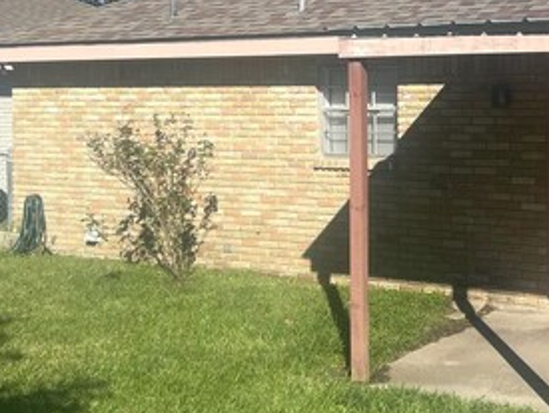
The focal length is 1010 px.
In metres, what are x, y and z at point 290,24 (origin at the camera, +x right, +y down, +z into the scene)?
(0.16, -1.86, 10.33)

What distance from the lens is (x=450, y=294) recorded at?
32.1 ft

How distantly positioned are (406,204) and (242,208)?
81.5 inches

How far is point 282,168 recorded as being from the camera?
11.0 meters

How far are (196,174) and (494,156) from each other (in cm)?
356

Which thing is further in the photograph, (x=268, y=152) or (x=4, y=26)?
(x=4, y=26)

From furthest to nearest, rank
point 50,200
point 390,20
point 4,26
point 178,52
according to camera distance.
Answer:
point 4,26 → point 50,200 → point 178,52 → point 390,20

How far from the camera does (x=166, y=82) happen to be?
39.1ft

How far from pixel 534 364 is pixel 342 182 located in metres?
3.73

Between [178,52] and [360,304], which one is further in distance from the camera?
[178,52]

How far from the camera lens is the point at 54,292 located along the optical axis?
10315 mm

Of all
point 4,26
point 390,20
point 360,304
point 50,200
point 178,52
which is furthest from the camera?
point 4,26

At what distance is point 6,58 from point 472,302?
6.65m

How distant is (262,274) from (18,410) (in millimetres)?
4867

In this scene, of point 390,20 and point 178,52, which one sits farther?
point 178,52

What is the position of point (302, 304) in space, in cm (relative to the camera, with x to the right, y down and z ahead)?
(27, 90, 951)

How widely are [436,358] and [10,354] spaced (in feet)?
10.3

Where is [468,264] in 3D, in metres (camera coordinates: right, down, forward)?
(1.89, 0.57, 9.82)

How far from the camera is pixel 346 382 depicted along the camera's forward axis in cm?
697

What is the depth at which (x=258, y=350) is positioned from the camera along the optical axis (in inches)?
308

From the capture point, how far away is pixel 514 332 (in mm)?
8430

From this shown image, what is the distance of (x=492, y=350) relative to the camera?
25.7ft

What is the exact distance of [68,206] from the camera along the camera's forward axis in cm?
1290
